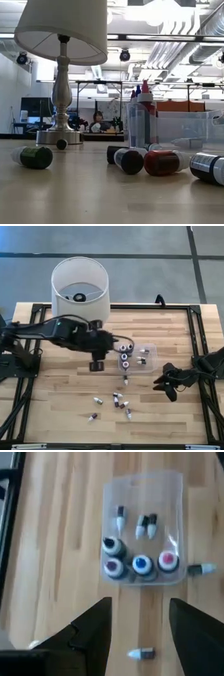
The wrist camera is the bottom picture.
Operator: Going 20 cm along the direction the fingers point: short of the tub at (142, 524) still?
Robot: Yes.
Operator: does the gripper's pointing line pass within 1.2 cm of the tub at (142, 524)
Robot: No.
